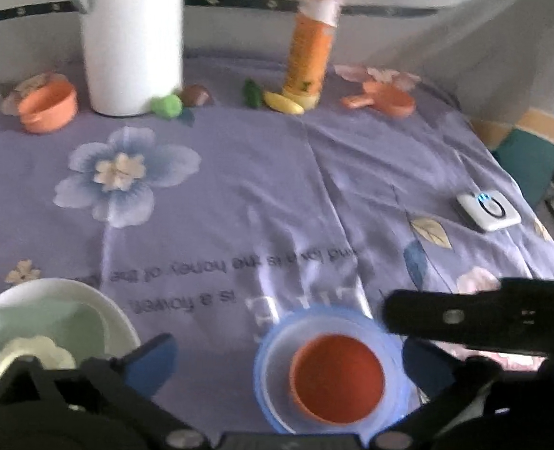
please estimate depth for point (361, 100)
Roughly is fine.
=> 52 cm.
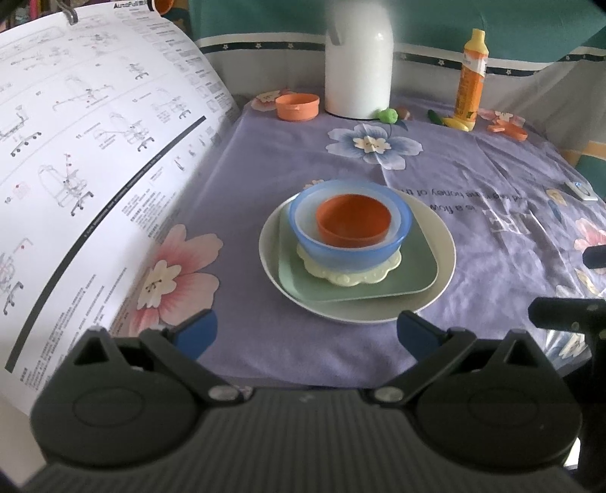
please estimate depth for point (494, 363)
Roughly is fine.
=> 6 cm.
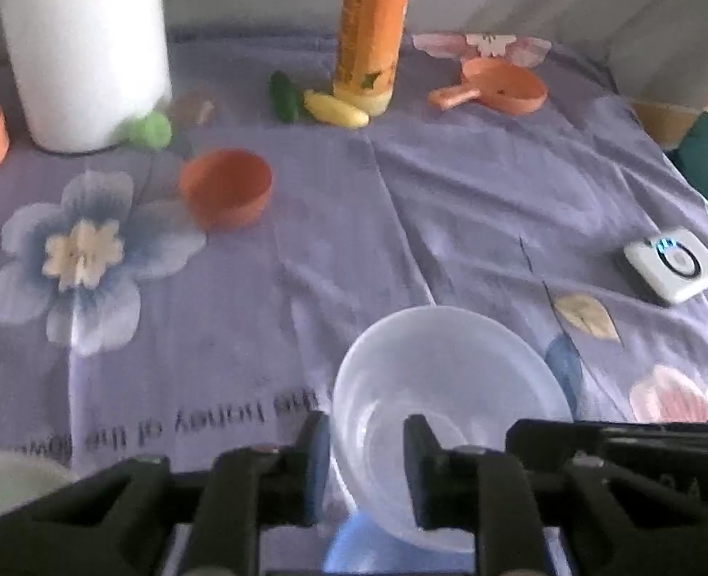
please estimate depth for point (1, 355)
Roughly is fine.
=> 29 cm.
